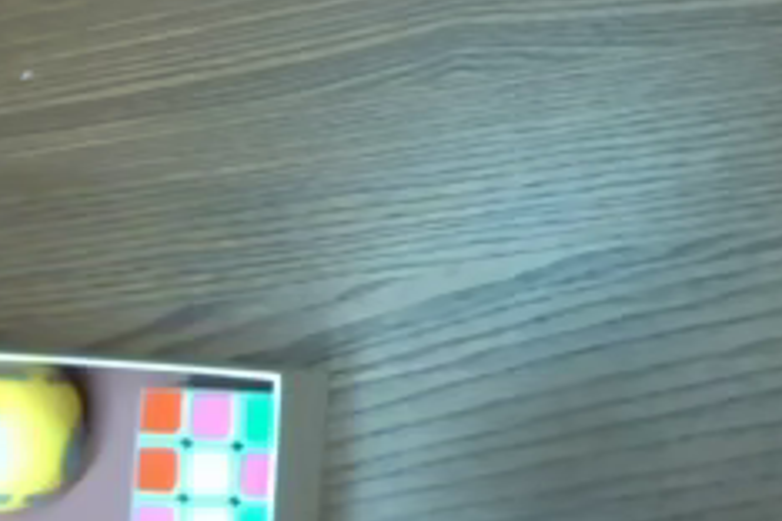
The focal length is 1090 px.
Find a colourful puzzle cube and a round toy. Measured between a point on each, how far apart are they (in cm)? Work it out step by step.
Colourful puzzle cube: at (202, 459), depth ≈ 37.8 cm
Round toy: at (1, 422), depth ≈ 39.0 cm
Gap across the image ≈ 7.5 cm
Depth gap = 39.0 - 37.8 = 1.2 cm
Total distance = √(gap across the image² + depth gap²) = √(7.5² + 1.2²) = 7.6 cm
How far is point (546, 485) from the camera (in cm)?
41.6
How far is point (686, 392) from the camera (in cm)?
41.7
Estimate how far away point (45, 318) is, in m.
0.455
